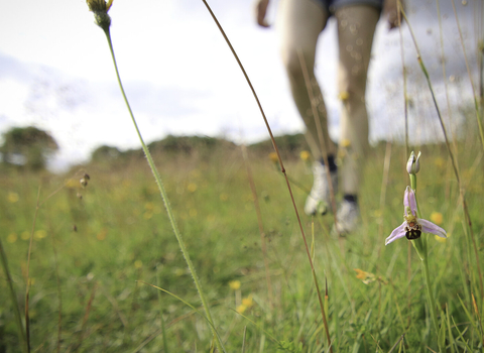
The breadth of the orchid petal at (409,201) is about 0.005 m.
